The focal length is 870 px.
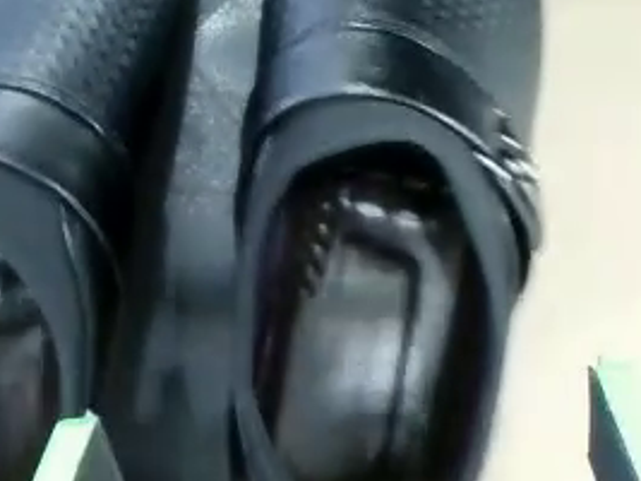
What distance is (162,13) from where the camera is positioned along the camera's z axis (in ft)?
0.761

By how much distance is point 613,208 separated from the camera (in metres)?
0.376

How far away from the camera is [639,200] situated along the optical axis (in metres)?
0.378

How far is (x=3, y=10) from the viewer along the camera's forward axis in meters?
0.214

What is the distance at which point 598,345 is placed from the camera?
364 mm

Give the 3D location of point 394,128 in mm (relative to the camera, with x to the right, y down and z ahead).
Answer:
(15, -22, 169)

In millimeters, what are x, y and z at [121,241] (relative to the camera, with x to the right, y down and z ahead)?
(-51, 1, 219)

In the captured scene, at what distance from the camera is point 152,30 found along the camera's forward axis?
228 mm

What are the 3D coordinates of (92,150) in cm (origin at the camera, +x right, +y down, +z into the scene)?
(-5.5, -2.1, 20.4)

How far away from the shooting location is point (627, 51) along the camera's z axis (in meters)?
0.393

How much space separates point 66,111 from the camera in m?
0.202

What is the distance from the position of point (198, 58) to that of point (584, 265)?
19.6 cm

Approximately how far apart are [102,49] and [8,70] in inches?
0.98

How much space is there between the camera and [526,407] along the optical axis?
356 mm
